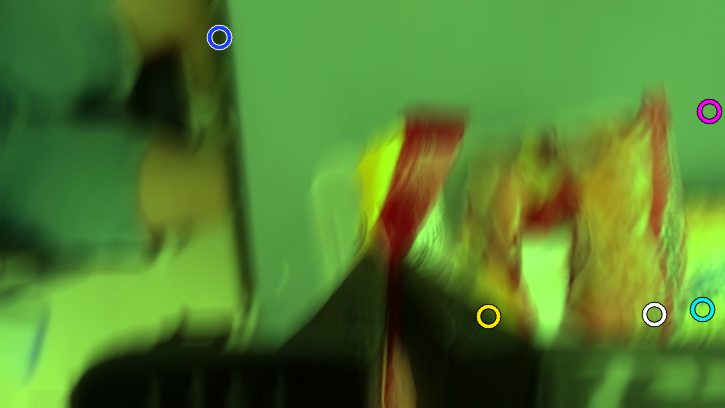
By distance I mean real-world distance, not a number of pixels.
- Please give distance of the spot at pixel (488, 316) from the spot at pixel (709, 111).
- 317 mm.
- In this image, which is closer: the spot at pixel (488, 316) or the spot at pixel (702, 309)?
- The spot at pixel (488, 316).
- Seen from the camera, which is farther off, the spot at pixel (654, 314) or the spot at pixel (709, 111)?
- The spot at pixel (709, 111).
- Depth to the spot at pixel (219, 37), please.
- 322 mm.
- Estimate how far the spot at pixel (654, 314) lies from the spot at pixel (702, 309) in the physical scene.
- 100 mm.
